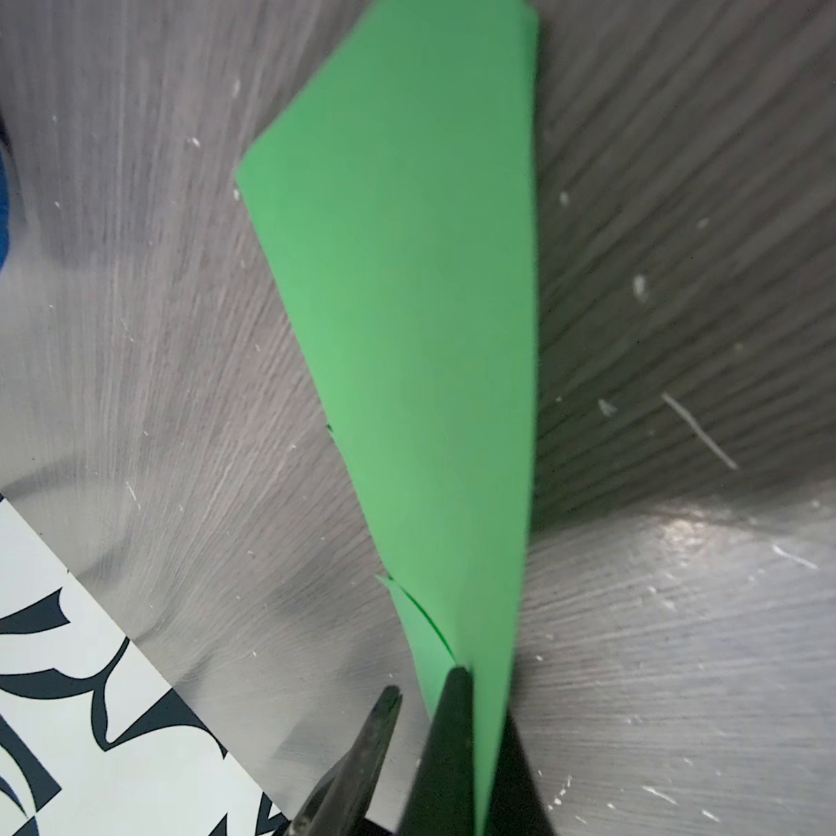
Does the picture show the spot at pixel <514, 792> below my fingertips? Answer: Yes.
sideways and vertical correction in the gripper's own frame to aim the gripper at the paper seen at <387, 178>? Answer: Left 0.6 inches, up 3.4 inches.
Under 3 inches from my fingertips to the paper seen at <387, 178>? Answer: No.
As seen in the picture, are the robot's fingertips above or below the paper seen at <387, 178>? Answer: Below.
